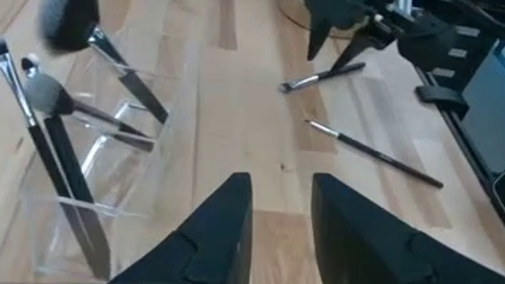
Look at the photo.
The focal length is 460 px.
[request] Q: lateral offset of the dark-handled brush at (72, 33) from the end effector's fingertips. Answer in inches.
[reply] Left by 4.9 inches
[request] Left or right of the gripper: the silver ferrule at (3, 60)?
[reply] Left
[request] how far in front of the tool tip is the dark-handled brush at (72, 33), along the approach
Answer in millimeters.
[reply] 208 millimeters
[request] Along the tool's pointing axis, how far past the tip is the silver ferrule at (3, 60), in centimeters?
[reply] 14.1 centimeters
